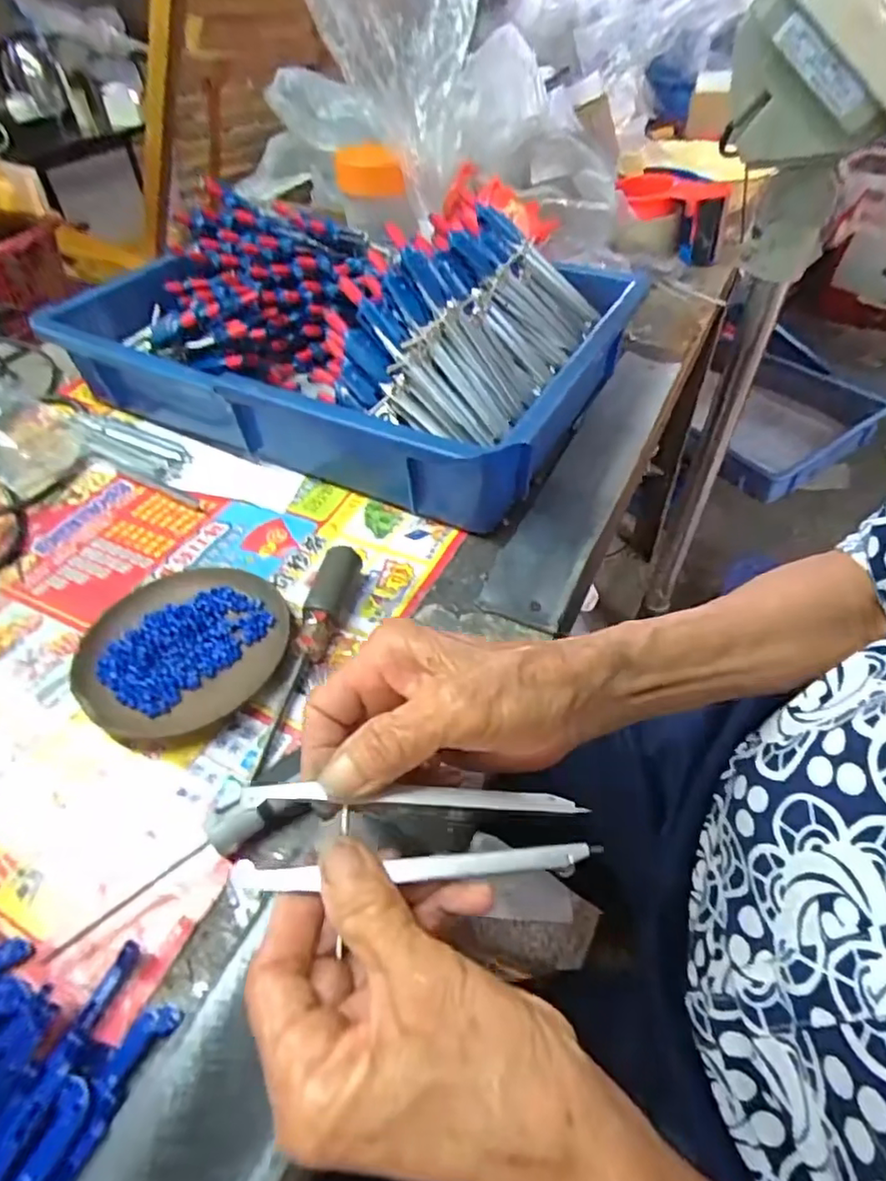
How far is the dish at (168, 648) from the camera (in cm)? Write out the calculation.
Edges: (73, 657), (284, 657)
True size ≈ 12.1 cm
Size in pixels = 284 − 73 = 211 px
Focal length ≈ 610 px
Depth = focal length × true size / size in pixels = 610 × 12.1 / 211 = 35.0 cm
